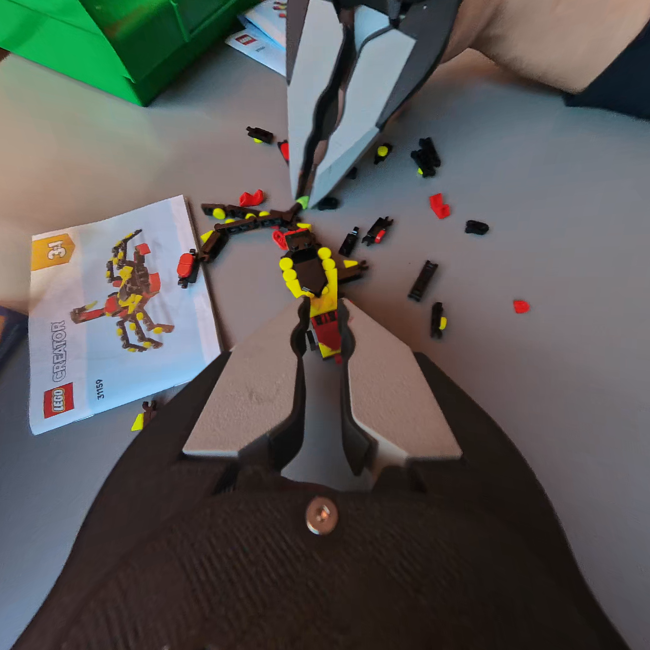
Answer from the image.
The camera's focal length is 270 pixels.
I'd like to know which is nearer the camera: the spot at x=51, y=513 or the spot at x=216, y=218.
the spot at x=51, y=513
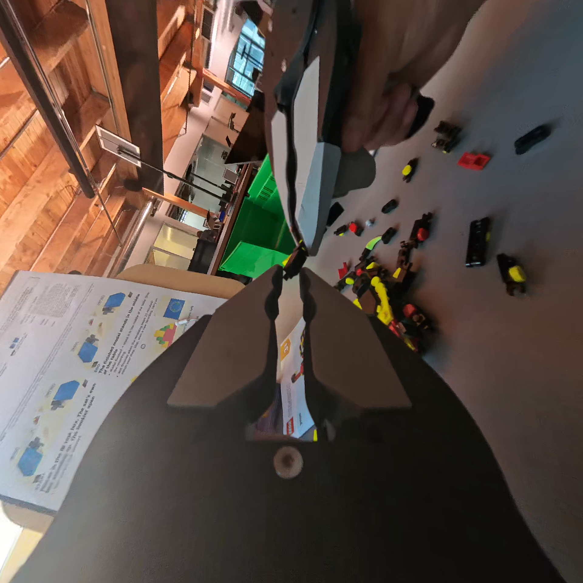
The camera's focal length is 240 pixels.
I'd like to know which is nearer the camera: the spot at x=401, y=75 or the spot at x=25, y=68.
the spot at x=401, y=75
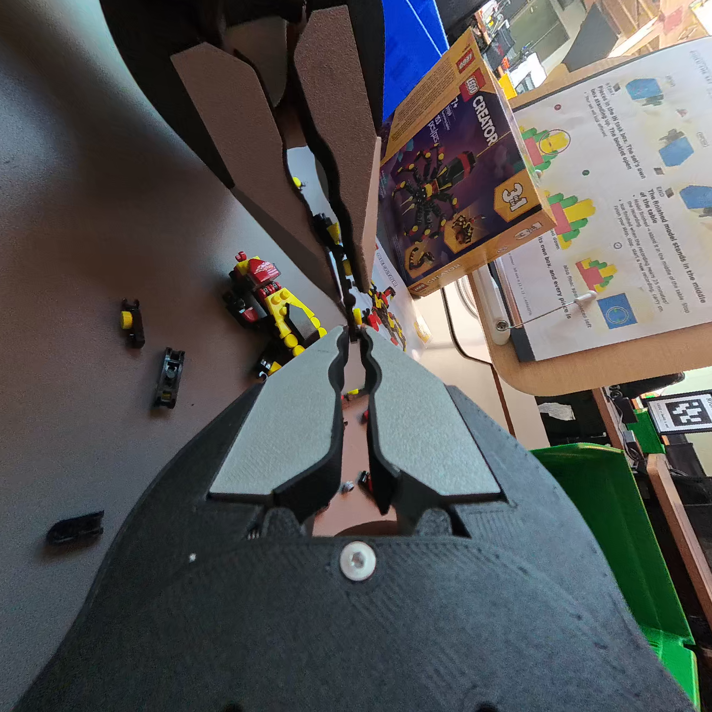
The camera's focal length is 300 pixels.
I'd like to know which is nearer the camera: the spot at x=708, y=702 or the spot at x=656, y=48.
the spot at x=708, y=702
